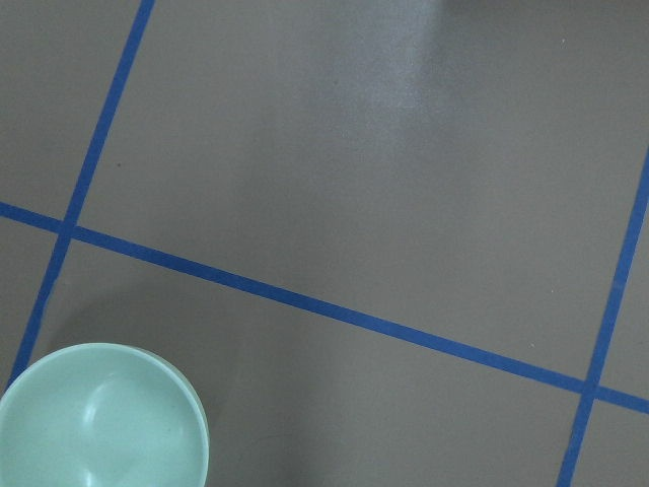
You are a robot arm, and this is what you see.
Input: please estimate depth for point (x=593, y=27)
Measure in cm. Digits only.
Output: 35.6
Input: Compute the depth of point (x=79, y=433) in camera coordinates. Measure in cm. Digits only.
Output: 32.6
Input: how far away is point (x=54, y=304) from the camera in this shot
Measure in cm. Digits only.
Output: 34.2
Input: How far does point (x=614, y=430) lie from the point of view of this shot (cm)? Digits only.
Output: 34.3
